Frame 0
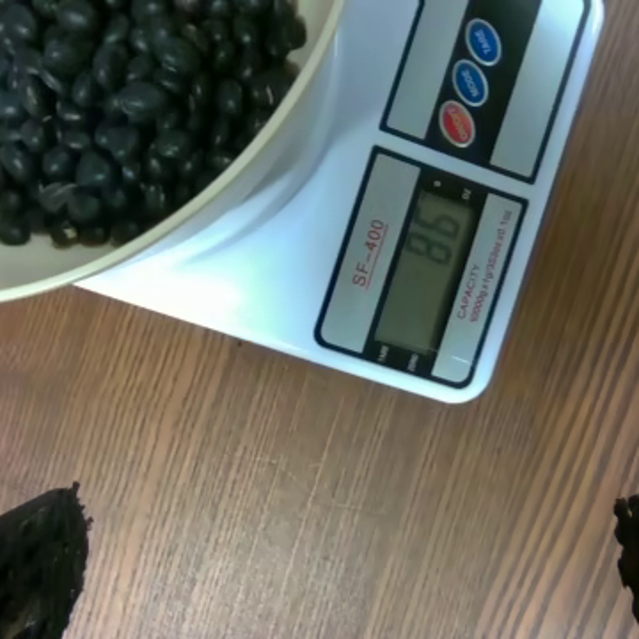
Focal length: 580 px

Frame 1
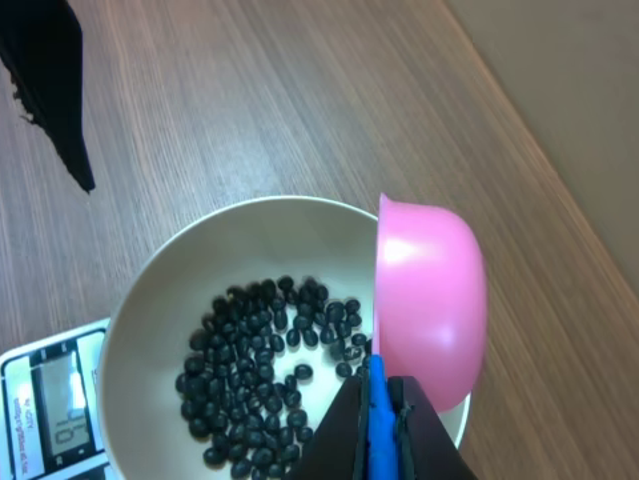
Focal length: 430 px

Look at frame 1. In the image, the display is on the left.
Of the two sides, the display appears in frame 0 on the right.
